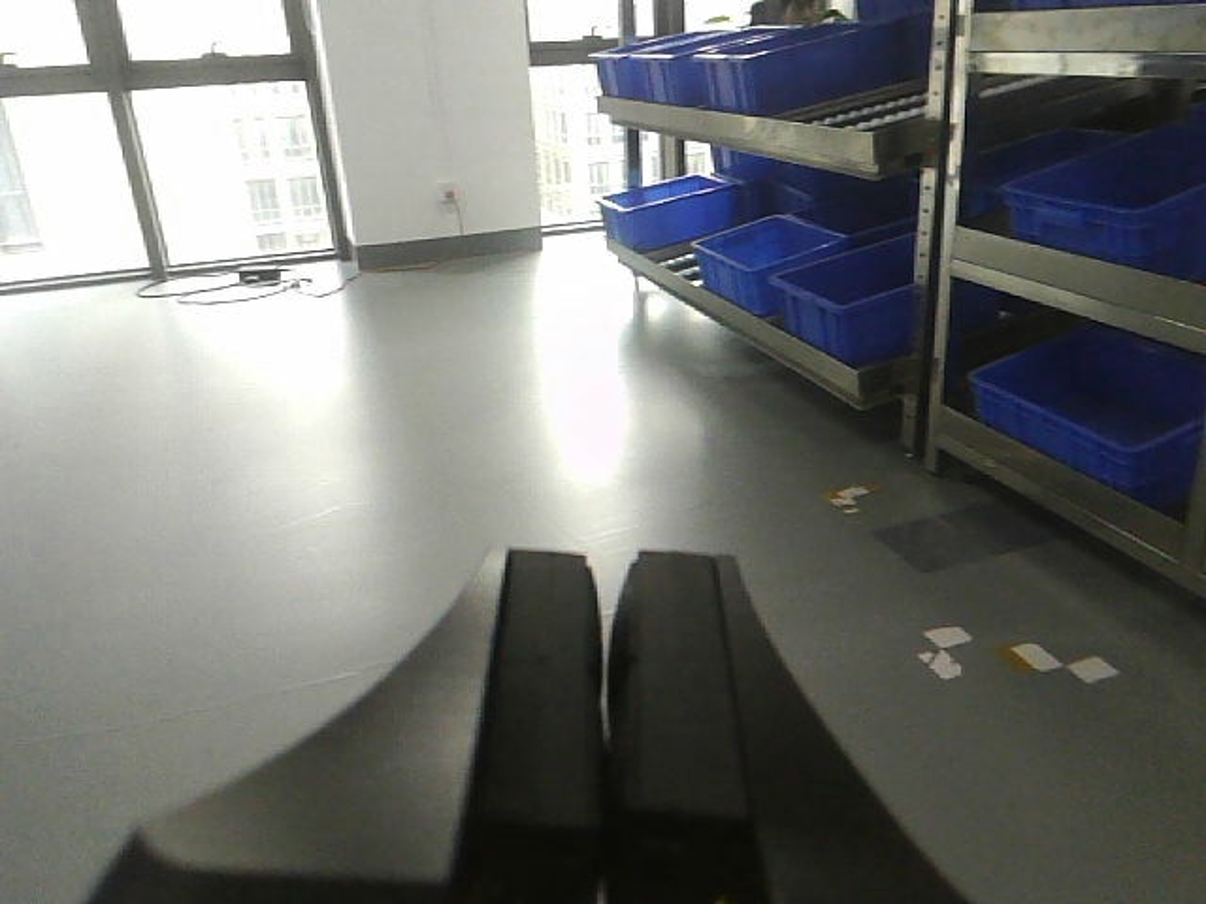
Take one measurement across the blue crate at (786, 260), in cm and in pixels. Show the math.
Physical size ≈ 42.3 cm
Endpoints: (707, 288), (844, 240)
Apparent size = √((844 − 707)² + (288 − 240)²) = 145 px
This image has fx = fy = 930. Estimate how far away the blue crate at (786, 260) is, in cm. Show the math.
Depth = focal length × physical size / apparent size = 930 × 42.3 / 145 = 271.3 cm
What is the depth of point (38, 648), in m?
1.70
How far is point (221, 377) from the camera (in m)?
3.05
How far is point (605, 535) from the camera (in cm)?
194.2
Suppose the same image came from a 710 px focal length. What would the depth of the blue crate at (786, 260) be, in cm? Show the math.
Depth = focal length × physical size / apparent size = 710 × 42.3 / 145 = 207.1 cm
